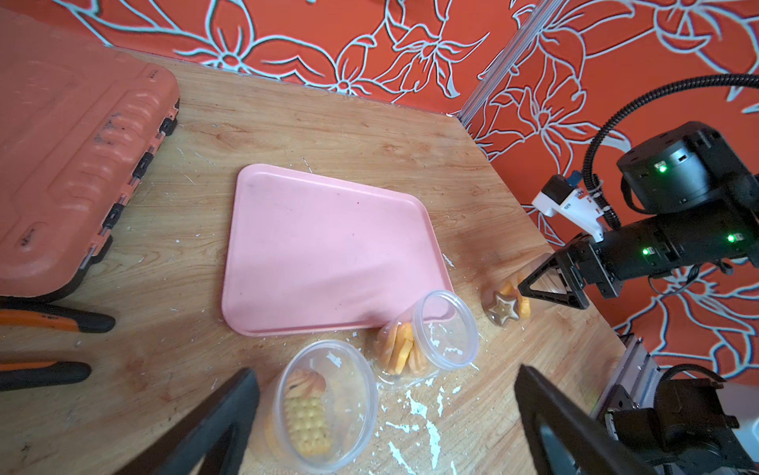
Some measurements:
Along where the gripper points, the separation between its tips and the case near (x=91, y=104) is 8.4 in.
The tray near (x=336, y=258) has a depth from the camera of 14.1 in.
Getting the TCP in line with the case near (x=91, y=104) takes 11.0 in left and 2.9 in up.
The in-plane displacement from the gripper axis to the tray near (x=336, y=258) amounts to 2.5 in left and 4.1 in down.
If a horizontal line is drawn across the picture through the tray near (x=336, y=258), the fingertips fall below it.
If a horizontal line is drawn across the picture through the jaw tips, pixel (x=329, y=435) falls below it.
